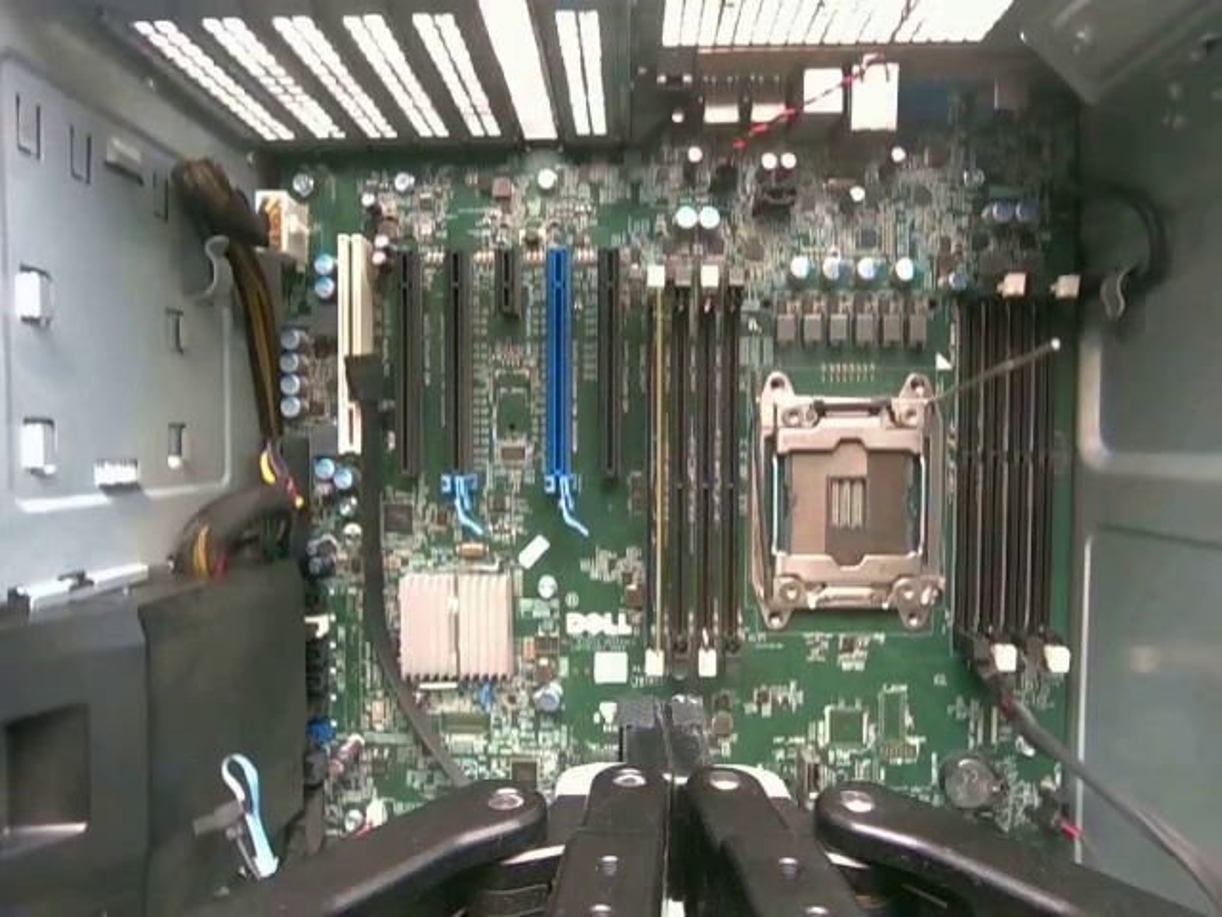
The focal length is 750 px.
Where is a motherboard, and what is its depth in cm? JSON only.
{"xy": [684, 472], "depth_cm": 30.2}
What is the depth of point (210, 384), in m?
0.271
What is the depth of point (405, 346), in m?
0.299
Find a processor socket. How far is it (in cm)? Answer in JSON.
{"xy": [850, 469], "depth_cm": 30.0}
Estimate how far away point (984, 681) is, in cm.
28.5
